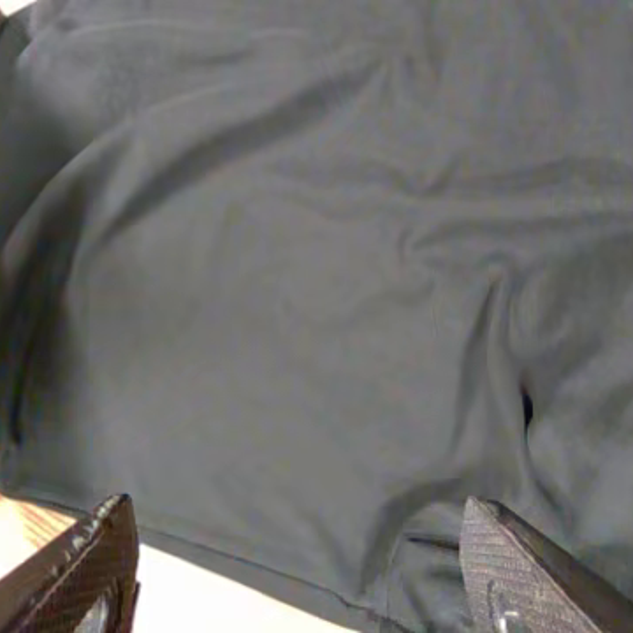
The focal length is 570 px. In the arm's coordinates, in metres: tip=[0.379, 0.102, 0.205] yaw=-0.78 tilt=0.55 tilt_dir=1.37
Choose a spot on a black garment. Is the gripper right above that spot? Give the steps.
Black garment: at (366, 218)
Spot straight below the gripper: (445, 391)
Gap right in the picture ≈ -0.043 m
Gap up in the picture ≈ 0.093 m
Picture right, in the arm's axes = (cos(yaw), sin(yaw)) = (cos(-0.78), sin(-0.78)) = (0.711, -0.703)
Picture up, in the arm's axes = (-sin(yaw), cos(yaw)) = (0.703, 0.711)
Move = gap right × picture right + gap up × picture up = -0.043 × (0.711, -0.703) + 0.093 × (0.703, 0.711) = (0.035, 0.096) m
Goal = tip + move = (0.379, 0.102) + (0.035, 0.096) = (0.414, 0.198) m
Distance to move = √(0.035² + 0.096²) = 0.102 m
Lined up (within 0.02 m)? 0.102 ≥ 0.02, so no
